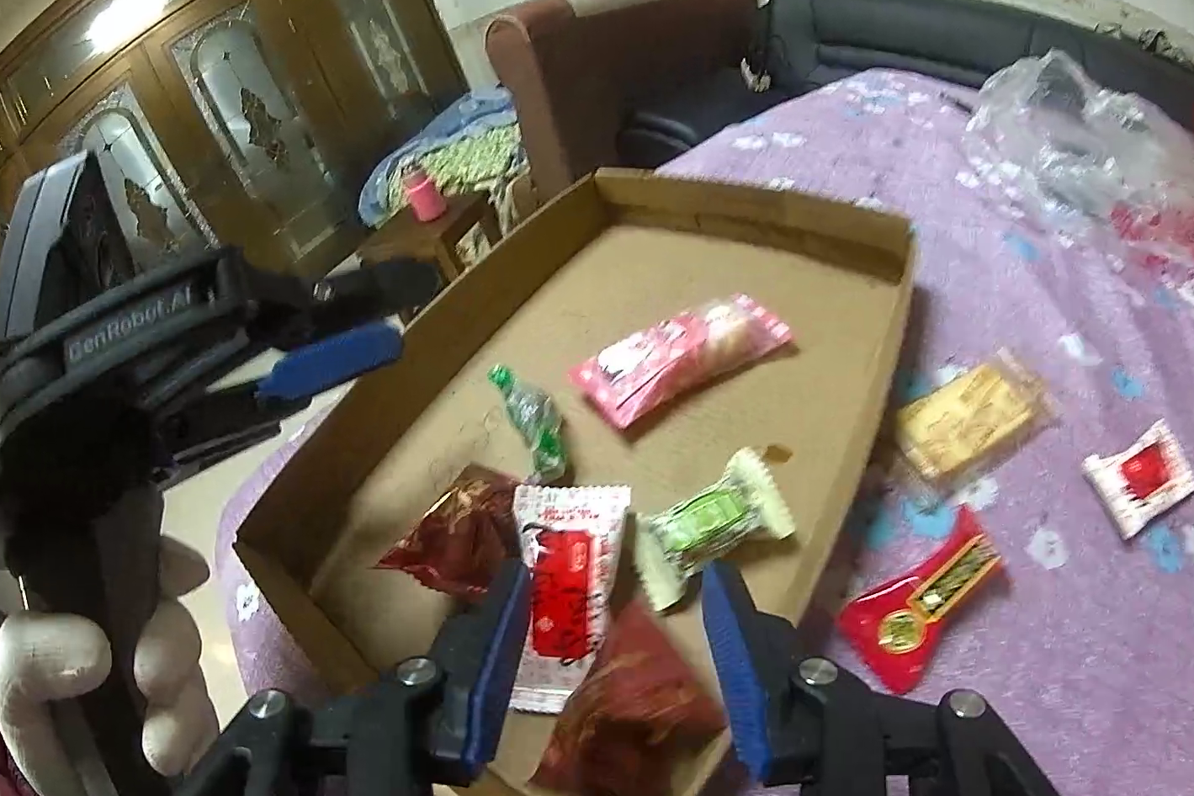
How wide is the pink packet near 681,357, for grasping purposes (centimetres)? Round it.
3 centimetres.
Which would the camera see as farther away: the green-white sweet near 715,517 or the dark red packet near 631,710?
The green-white sweet.
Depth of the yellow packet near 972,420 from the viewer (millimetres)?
171 millimetres.
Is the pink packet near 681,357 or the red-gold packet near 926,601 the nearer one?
The red-gold packet.
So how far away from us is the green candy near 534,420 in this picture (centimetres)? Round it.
20 centimetres.
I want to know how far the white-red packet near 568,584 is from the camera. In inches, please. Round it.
6 inches.
